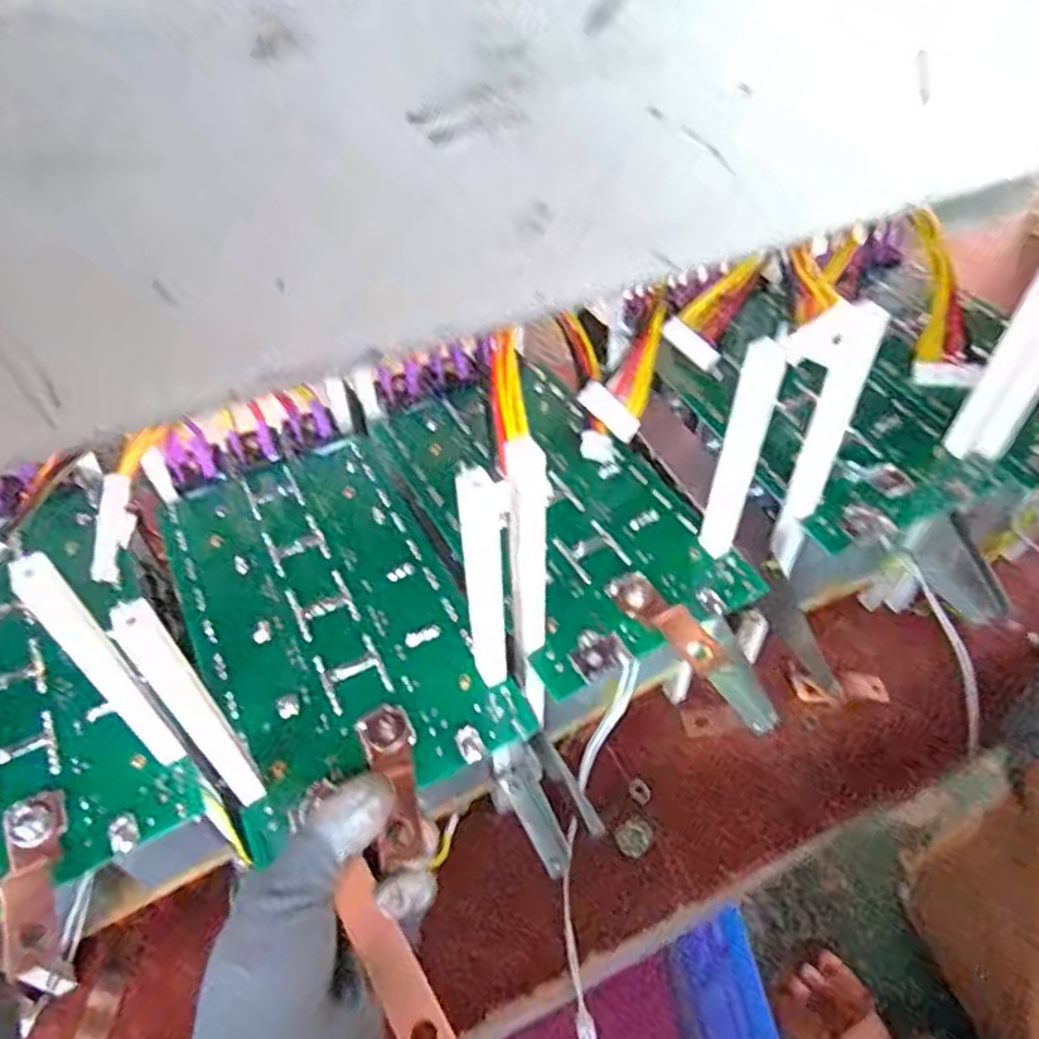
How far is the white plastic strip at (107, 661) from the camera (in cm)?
28.4
